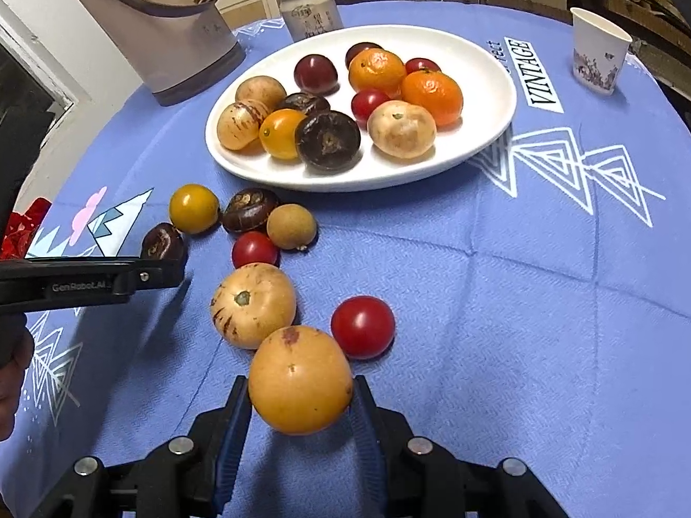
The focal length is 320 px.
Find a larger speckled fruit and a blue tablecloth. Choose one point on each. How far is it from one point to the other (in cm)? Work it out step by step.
Larger speckled fruit: at (253, 307), depth ≈ 15.8 cm
Blue tablecloth: at (540, 328), depth ≈ 13.1 cm
Difference in the image plane ≈ 14.7 cm
Depth difference = 15.8 - 13.1 = 2.7 cm
Straight-line distance = √(difference in the image plane² + depth difference²) = √(14.7² + 2.7²) = 14.9 cm
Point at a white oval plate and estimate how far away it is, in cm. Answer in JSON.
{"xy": [487, 135], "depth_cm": 14.2}
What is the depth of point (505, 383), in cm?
13.0
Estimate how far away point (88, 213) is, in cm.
33.3
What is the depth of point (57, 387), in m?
0.24
